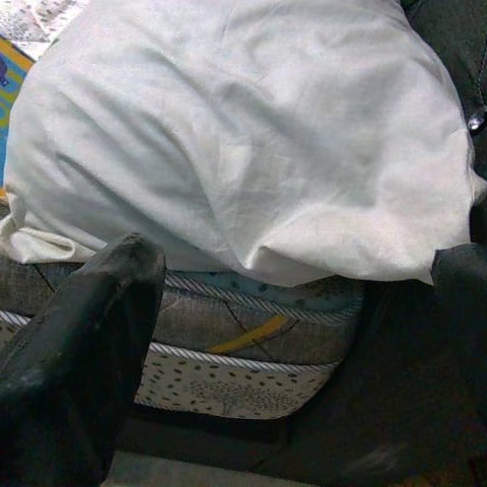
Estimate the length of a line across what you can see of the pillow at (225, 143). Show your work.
Physical size: about 29.9 cm
Opposite edges: (8, 143), (470, 143)
Size in pixels = 470 - 8 = 462 px
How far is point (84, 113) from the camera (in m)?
0.263
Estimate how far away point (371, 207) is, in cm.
23.6
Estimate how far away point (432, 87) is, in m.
0.252
